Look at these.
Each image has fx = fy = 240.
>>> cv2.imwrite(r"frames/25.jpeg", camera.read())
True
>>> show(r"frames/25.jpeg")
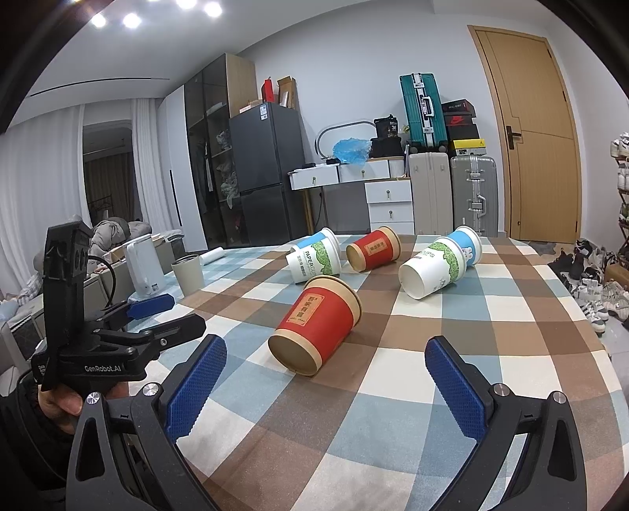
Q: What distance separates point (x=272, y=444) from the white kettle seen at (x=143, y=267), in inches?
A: That's roughly 34.6 inches.
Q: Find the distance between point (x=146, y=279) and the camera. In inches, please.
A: 29.2 inches from the camera.
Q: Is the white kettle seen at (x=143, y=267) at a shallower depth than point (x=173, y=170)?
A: Yes.
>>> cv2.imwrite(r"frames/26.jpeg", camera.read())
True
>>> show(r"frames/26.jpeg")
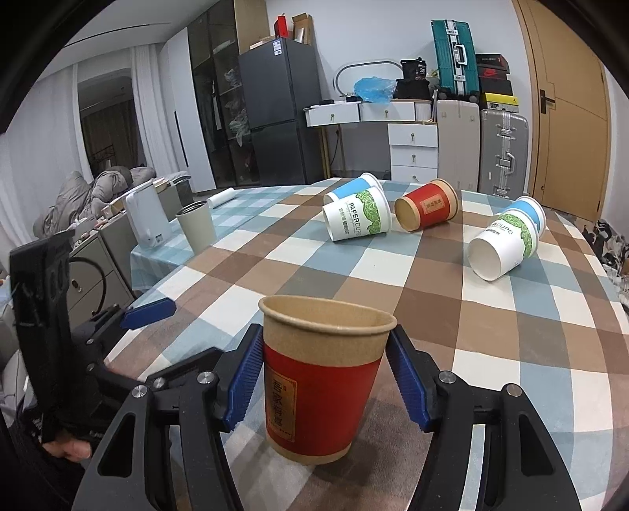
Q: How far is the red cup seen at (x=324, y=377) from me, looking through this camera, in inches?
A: Roughly 3.5 inches from the viewpoint.
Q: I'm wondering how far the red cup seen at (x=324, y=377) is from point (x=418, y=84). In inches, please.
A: Best guess: 73.6 inches.
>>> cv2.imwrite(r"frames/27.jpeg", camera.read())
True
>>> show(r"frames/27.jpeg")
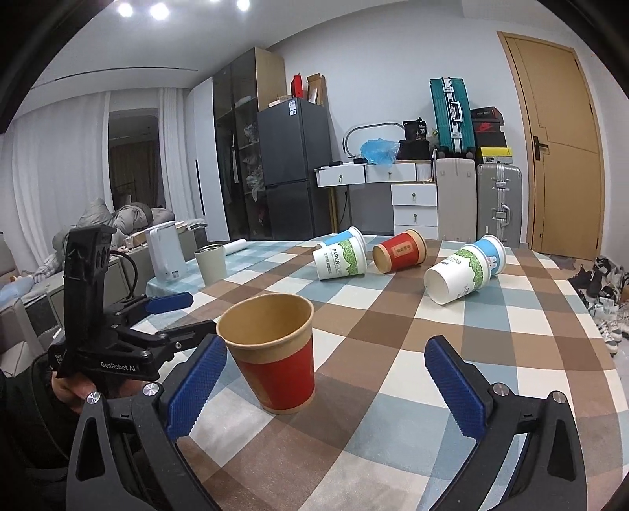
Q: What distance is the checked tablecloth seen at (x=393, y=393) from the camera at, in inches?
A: Estimated at 7.3 inches.
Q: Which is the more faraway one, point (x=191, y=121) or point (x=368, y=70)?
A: Farther: point (x=191, y=121)
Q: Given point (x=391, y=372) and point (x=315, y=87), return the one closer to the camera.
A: Point (x=391, y=372) is in front.
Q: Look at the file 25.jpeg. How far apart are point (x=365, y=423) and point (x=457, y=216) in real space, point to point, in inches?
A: Close to 69.4 inches.
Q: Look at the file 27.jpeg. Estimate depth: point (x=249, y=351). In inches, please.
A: Estimated at 5.5 inches.
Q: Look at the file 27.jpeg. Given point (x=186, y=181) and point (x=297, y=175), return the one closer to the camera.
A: Point (x=297, y=175) is closest.
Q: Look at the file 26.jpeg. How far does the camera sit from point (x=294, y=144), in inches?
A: 71.3 inches, roughly.
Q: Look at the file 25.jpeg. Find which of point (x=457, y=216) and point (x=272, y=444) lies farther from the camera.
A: Farther: point (x=457, y=216)
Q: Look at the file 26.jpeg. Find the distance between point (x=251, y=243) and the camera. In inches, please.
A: The depth is 15.5 inches.
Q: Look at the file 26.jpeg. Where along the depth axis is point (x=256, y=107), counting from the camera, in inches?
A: That's 67.4 inches.
